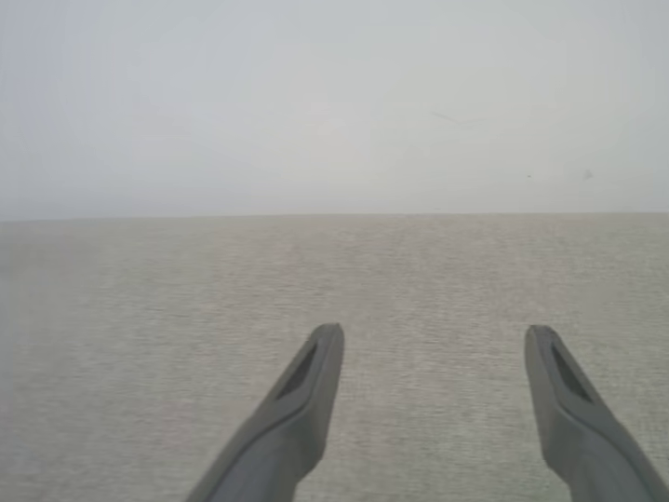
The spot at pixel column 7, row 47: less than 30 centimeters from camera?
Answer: No
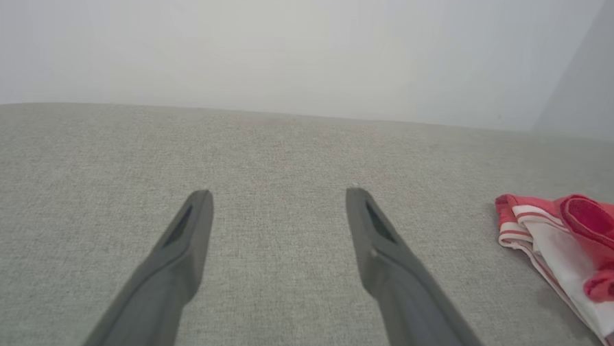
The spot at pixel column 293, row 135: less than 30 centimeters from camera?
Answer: No
